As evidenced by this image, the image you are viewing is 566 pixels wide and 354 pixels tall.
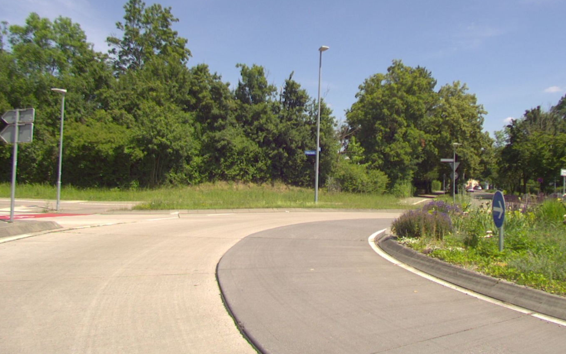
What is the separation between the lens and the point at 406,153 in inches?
1768

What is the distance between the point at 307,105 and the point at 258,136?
566 cm

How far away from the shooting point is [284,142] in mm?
32515

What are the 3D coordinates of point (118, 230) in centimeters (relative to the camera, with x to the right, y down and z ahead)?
(-439, 139, 1114)

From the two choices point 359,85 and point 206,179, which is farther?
point 359,85

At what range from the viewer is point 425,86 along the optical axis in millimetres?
45572

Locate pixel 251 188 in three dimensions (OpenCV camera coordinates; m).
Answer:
(-2.36, 0.79, 31.16)

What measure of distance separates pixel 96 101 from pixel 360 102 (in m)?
31.2

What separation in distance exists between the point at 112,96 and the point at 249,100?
10.7 metres

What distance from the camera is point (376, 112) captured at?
43.8 meters

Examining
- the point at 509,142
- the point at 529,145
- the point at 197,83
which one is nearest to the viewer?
the point at 197,83

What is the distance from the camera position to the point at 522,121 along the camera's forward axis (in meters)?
66.7

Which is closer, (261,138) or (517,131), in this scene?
(261,138)

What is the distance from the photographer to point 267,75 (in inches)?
1334

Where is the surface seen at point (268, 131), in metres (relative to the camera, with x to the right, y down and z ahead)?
(-1.08, -3.44, 31.55)

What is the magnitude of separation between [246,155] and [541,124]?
154ft

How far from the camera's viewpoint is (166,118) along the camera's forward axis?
93.6 feet

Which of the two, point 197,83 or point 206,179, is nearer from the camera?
point 206,179

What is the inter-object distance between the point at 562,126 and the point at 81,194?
58.4 m

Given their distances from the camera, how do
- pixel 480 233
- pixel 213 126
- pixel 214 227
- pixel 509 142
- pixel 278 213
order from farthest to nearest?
pixel 509 142
pixel 213 126
pixel 278 213
pixel 214 227
pixel 480 233

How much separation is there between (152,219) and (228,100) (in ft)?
59.0

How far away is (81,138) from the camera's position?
27273 mm

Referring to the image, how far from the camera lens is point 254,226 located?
12.8 metres
